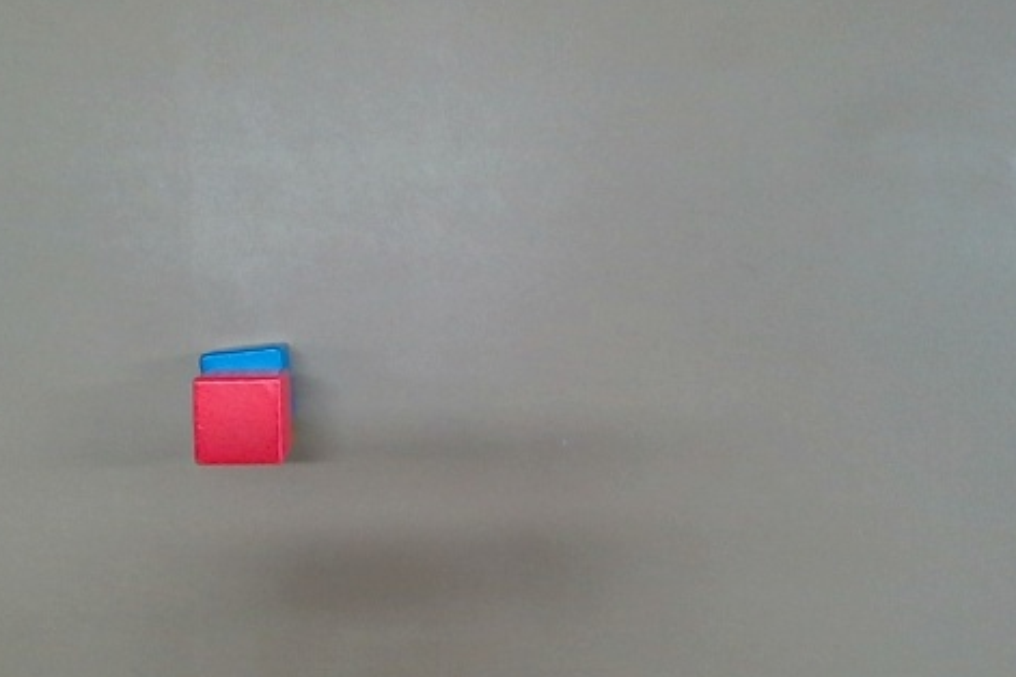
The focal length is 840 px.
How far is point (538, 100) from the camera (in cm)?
53.3
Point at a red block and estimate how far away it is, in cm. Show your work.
Pixel: (242, 412)
Endpoints: (195, 420), (290, 417)
Size in the image = √((290 - 195)² + (420 - 417)²) = 95 px
Real size ≈ 5.2 cm
Distance = focal length · real size / size in the image = 840 · 5.2 / 95 = 46.0 cm
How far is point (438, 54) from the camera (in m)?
0.528
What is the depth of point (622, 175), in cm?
54.1
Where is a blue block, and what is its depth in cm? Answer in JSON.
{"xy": [270, 358], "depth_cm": 50.8}
